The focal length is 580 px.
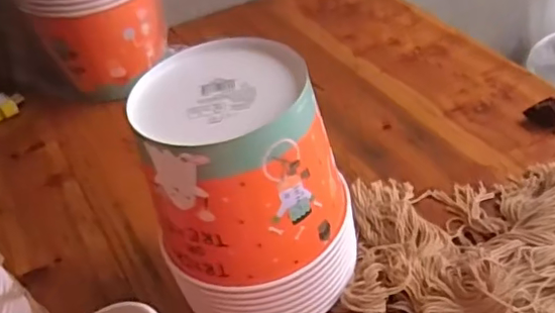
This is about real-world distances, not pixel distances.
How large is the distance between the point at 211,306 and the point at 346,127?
10.58 inches

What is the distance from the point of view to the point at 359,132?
656 millimetres

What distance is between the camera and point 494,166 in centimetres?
58.4

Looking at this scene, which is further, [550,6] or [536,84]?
[550,6]

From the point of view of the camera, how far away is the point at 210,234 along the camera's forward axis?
1.385ft

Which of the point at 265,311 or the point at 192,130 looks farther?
the point at 265,311

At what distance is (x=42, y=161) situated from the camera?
0.708 meters

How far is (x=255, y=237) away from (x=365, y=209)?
17.1 cm

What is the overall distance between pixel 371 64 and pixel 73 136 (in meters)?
0.389

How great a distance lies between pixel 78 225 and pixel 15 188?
0.343 ft

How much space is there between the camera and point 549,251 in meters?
0.454

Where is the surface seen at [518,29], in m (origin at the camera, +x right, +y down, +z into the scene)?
(0.572, -0.302, 1.322)

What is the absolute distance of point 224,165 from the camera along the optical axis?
385 millimetres

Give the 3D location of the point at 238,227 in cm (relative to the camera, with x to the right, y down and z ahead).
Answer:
(-2.7, 5.1, 41.5)

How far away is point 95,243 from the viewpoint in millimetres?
599

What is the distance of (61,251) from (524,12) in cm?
113.8

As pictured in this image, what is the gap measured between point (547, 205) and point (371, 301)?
0.567ft

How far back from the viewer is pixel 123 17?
72.5cm

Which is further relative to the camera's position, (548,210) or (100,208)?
(100,208)

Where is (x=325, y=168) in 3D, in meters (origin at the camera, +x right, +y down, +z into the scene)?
(0.037, 0.009, 0.438)

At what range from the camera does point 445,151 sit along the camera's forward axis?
0.625 meters

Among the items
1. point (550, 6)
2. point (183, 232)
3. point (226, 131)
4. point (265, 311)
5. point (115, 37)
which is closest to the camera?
point (226, 131)

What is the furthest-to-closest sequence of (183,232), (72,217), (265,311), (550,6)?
(550,6)
(72,217)
(265,311)
(183,232)
